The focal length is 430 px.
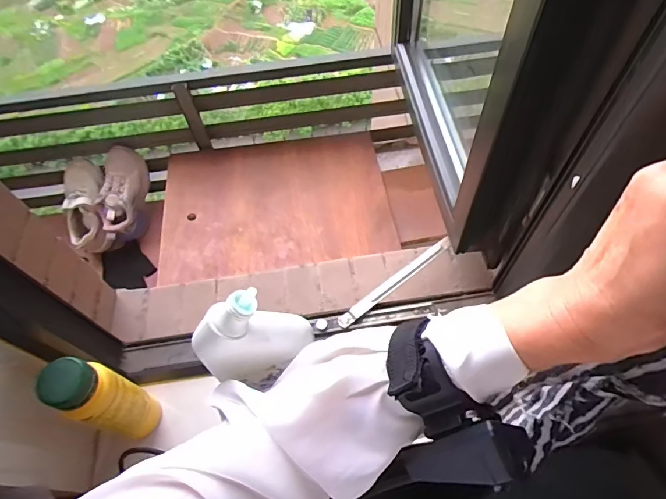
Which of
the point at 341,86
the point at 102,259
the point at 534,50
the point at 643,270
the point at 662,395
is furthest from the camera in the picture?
the point at 341,86

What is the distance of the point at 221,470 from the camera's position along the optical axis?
252 millimetres

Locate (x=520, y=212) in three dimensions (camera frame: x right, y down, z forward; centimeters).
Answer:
(20.4, -4.0, 47.4)

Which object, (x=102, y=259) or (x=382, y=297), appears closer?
(x=382, y=297)

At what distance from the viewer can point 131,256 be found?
0.991 m

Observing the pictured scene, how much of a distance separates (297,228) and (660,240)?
0.724 m

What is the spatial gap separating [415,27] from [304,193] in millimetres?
376

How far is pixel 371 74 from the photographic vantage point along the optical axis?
1.220 m

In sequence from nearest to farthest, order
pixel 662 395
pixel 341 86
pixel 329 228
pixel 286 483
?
1. pixel 662 395
2. pixel 286 483
3. pixel 329 228
4. pixel 341 86

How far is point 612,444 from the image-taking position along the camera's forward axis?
2.404ft

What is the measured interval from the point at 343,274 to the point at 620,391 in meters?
0.415

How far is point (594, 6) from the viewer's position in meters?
0.297

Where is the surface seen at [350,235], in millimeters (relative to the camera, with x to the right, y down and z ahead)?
(34, -27, 868)

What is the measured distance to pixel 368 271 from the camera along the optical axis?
63.1 centimetres

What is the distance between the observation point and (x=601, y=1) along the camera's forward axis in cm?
29.4

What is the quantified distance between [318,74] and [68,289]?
2.823ft

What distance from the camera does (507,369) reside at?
234 mm

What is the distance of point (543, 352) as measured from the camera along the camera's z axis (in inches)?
8.75

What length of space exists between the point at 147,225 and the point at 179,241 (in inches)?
8.44

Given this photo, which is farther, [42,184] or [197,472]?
[42,184]

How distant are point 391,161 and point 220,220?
0.421 m

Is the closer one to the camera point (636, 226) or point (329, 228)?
point (636, 226)

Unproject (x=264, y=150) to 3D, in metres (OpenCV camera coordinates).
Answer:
(-0.162, -0.232, 1.018)
